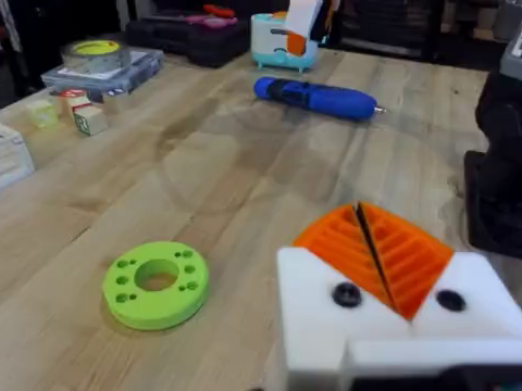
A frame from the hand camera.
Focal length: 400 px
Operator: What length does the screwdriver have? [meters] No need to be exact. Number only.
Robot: 0.22
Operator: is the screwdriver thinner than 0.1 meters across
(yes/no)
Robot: yes
